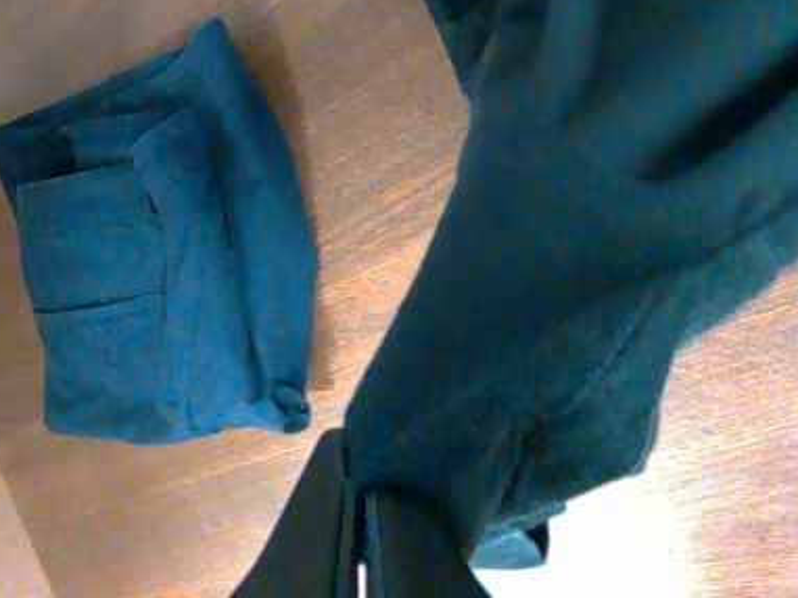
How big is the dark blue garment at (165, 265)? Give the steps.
Real span: about 26.2 cm
Endpoints: (126, 71), (200, 434)
Span in the image = sqrt((200 - 126)^2 + (434 - 71)^2) = 370 px
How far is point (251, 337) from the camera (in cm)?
42.6
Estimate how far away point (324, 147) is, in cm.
43.3
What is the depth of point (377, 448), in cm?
8.6
